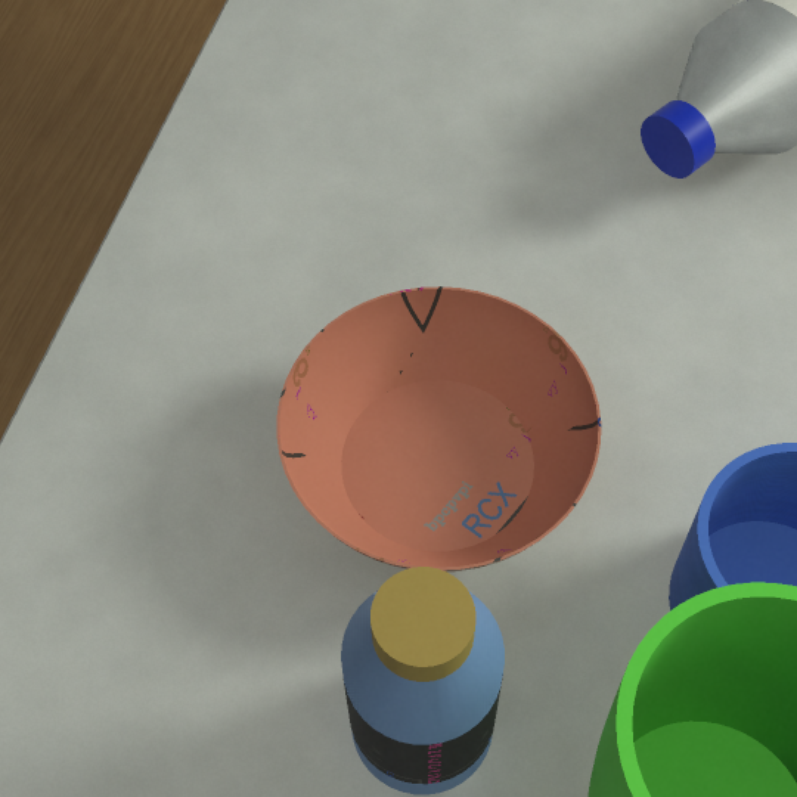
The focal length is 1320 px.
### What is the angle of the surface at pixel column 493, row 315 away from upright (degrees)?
25 degrees.

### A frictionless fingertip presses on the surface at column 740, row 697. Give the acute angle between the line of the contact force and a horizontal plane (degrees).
4 degrees.

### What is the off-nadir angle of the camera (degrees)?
30 degrees.

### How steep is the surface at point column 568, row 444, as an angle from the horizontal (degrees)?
56 degrees.

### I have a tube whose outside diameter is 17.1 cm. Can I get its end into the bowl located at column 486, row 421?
No.

